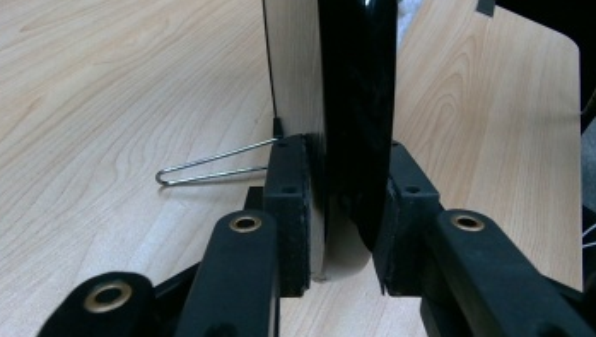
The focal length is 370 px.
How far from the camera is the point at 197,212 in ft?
0.688

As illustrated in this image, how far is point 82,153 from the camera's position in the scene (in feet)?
0.724

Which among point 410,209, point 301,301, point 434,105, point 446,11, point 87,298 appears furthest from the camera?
point 446,11

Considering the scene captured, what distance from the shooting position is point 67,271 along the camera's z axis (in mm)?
179

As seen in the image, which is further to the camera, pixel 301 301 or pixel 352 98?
pixel 301 301

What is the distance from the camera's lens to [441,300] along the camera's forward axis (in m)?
0.075

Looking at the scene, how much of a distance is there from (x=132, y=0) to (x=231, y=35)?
9.0cm

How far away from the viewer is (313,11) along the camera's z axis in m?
0.069

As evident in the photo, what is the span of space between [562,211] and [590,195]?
122.6 cm

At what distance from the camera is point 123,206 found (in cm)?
20.5

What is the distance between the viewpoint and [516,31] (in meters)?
0.418

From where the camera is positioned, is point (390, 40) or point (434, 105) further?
point (434, 105)

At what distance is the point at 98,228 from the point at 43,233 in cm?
2.5

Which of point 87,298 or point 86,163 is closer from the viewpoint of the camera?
point 87,298

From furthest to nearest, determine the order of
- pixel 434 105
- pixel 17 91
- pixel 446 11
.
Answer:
1. pixel 446 11
2. pixel 434 105
3. pixel 17 91

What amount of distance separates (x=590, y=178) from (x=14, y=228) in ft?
5.147

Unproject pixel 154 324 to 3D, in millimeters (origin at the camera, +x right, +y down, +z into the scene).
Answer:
(-24, 26, 62)

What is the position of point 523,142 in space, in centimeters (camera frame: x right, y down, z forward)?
(18.6, -2.1, 29.9)

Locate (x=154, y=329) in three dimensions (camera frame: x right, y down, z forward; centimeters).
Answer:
(-2.4, 2.7, 6.2)

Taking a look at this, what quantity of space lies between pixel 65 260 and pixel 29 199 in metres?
0.043

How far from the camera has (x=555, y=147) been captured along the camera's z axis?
30.3 cm

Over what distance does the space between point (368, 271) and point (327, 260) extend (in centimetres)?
12.6

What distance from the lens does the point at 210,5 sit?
1.102 feet
